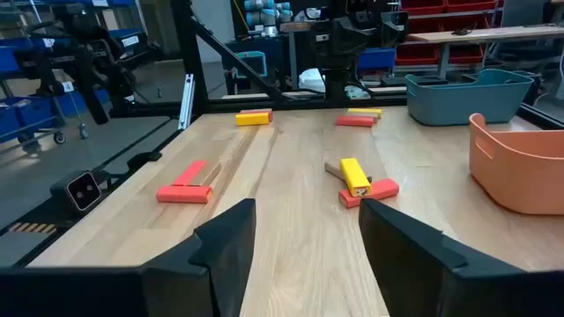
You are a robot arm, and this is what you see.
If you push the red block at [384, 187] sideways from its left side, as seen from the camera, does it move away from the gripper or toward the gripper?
away from the gripper

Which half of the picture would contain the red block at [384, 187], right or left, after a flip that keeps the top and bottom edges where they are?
left

